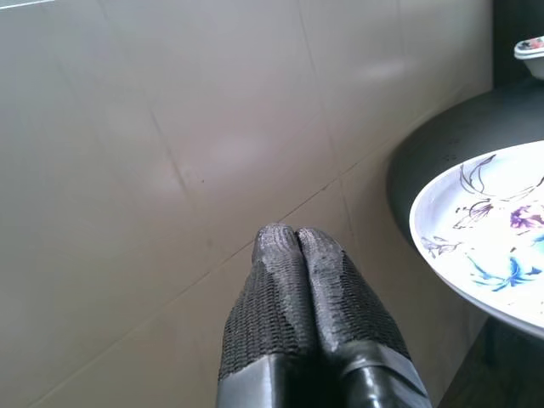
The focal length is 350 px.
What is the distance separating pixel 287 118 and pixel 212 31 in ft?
0.358

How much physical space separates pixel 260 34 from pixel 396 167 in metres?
0.250

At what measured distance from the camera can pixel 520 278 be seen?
205mm

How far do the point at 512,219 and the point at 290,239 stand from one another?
242 mm

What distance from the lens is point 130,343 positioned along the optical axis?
274 millimetres

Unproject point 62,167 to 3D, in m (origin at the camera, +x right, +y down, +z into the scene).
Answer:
(-0.139, -0.024, 0.225)

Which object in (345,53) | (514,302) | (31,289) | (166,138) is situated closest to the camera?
(514,302)

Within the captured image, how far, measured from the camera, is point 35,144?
8.41 inches

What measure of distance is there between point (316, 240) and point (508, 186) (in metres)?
0.274

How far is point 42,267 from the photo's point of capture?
226 mm

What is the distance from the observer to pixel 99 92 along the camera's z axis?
233 millimetres

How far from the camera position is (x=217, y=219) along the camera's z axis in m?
0.312

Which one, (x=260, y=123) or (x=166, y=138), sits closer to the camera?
(x=166, y=138)

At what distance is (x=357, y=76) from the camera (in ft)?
1.367

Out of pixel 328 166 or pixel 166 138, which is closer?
pixel 166 138

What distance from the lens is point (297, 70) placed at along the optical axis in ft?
1.150

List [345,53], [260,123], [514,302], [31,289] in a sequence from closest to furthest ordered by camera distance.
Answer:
[514,302], [31,289], [260,123], [345,53]

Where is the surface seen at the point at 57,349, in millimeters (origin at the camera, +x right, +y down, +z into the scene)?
(-152, 101, 239)

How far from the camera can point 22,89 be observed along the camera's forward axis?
0.206m

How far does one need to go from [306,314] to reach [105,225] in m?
0.225

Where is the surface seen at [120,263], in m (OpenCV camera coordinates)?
(-0.117, 0.045, 0.259)

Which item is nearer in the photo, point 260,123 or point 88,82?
point 88,82

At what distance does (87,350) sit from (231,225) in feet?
0.486
